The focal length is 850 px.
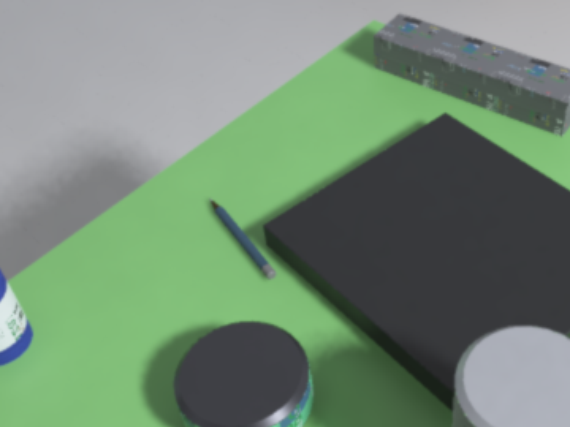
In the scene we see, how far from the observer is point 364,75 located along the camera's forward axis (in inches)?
31.05

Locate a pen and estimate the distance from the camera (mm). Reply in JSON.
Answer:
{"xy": [244, 241], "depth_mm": 644}

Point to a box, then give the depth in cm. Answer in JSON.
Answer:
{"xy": [482, 73], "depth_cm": 71.2}

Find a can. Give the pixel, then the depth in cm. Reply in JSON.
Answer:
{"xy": [244, 389], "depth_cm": 51.7}

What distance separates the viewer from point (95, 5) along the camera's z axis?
2208mm

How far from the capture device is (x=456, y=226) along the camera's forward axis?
1.997 ft

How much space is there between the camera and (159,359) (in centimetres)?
58.4

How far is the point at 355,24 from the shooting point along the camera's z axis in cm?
202.8

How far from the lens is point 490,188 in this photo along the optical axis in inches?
24.89
